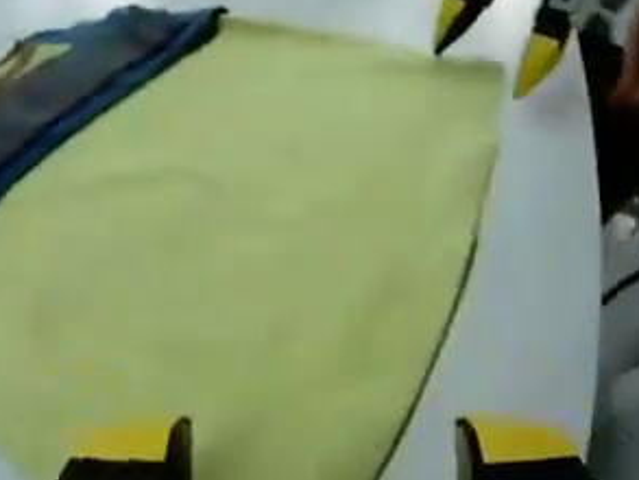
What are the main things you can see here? Yellow-green sheet, dark blue and grey fabric, white surface, black and yellow gripper tips
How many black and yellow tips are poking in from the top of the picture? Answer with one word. Two
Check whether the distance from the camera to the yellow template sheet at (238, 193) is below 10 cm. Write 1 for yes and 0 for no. 0
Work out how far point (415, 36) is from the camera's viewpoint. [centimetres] 36.7
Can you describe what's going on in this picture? A yellow-green sheet of cloth-like material lies spread over a white surface, with a bunched dark blue and grey fabric at the upper left. Black and yellow gripper tips show along the bottom edge, and another pair of similar tips reaches in from the top right. The far right side is dark and cluttered.
